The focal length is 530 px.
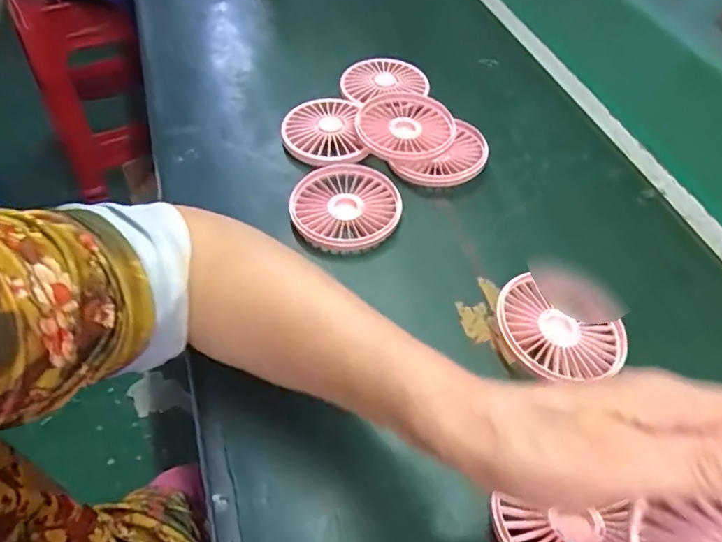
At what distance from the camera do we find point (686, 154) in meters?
0.755

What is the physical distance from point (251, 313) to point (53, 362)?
0.091 m

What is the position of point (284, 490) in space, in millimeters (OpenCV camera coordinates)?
(-45, 130, 312)

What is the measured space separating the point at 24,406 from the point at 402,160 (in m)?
0.332

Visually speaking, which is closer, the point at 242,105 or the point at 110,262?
the point at 110,262

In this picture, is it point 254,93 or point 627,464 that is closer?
point 627,464

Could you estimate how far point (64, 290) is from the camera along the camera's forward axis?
0.728 feet

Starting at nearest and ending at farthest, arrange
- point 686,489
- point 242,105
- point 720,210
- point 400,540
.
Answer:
point 686,489 < point 400,540 < point 242,105 < point 720,210

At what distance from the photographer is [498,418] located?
20.0 centimetres

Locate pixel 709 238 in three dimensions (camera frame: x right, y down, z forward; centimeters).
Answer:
(28.3, -2.6, 42.8)

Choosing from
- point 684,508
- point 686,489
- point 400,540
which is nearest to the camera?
point 686,489

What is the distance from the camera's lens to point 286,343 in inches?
10.59

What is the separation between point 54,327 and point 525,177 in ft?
1.271

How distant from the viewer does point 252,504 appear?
305 millimetres

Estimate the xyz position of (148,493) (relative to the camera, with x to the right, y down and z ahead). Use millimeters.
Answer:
(-188, 197, 467)

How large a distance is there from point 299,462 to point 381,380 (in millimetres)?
124

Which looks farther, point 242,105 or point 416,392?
point 242,105

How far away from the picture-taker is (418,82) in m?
0.545

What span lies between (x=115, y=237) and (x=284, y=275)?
8.2 centimetres

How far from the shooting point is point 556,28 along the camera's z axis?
90.5 cm

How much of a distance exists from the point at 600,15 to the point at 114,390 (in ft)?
3.593

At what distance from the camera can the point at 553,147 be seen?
19.73 inches

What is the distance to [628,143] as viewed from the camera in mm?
502
